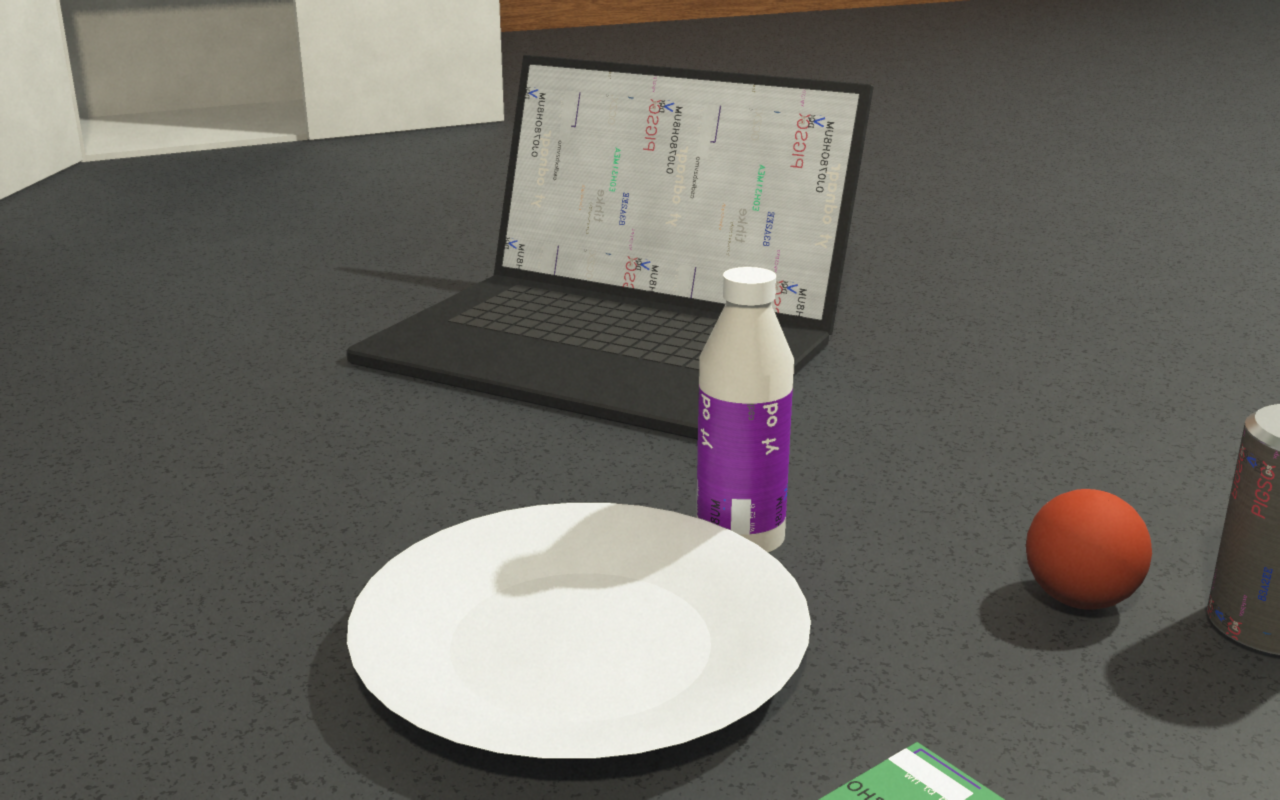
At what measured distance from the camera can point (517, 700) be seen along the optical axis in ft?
2.127

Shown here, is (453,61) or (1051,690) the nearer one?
(1051,690)

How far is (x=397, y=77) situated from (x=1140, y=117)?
1130 mm

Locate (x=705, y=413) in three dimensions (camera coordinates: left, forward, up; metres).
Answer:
(-0.038, 0.764, -0.008)

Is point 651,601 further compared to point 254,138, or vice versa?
point 254,138

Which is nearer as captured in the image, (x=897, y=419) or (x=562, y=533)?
(x=562, y=533)

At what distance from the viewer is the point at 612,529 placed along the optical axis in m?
0.783

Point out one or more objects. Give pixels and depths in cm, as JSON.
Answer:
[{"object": "ball", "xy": [1088, 549], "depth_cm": 69.7}, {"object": "laptop", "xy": [644, 236], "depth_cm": 117.9}]

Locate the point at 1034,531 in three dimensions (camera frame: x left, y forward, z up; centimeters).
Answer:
(-21.9, 72.3, -7.3)

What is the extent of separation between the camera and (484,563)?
2.481ft

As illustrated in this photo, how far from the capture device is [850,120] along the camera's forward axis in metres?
1.091

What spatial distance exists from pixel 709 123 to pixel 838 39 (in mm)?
1749

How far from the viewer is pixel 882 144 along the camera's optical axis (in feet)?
6.015

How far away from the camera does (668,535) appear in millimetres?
775

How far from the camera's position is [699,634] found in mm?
702

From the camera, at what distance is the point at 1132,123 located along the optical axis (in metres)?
1.969

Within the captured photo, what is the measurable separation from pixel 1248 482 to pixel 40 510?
2.362 feet

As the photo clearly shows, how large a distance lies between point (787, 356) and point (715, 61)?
6.104 ft
